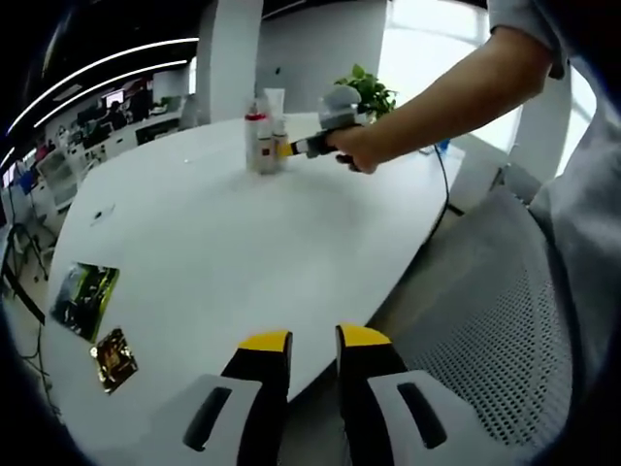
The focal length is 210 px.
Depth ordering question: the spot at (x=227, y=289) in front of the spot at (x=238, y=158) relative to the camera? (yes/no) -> Yes.
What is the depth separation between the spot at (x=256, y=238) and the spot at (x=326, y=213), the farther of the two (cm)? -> Around 6.2 cm.
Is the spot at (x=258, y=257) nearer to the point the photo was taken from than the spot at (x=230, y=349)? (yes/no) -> No.
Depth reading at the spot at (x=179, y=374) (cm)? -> Around 12.1 cm.
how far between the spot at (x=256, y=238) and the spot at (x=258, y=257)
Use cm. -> Around 3.6 cm.
